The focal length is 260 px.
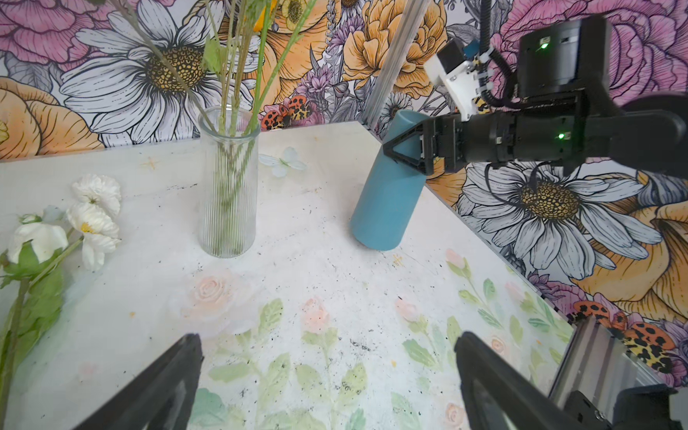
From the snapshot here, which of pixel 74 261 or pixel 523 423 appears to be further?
pixel 74 261

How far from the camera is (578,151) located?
0.864ft

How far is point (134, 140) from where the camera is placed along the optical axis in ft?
1.620

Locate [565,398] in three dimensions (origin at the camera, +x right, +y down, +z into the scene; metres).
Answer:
(0.345, 0.267, 0.447)

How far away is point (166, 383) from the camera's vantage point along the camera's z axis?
0.247 ft

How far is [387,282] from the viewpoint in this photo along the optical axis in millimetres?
474

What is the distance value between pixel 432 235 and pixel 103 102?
2.210 ft

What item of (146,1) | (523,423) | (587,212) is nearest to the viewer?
(523,423)

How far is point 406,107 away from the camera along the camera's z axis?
2.597 ft

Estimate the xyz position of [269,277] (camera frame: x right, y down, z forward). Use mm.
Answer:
(-117, 89, 402)

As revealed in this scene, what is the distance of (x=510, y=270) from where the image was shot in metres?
0.607

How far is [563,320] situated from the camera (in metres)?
0.563

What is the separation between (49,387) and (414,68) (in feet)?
2.910

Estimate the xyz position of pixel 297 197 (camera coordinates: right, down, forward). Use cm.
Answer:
(-9.8, -3.6, 53.0)

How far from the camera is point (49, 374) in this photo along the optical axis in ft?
0.846

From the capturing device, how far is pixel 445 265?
550 millimetres

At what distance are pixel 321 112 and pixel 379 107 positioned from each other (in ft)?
0.701

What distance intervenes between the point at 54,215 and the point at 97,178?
73 millimetres

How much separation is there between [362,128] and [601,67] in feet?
2.005

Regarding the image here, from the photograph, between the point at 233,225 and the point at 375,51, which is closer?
the point at 233,225

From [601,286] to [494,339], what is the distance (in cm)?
29.4

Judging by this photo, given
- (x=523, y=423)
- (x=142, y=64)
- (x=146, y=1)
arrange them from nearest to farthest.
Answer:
(x=523, y=423) < (x=146, y=1) < (x=142, y=64)

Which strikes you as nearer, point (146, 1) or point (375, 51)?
point (146, 1)
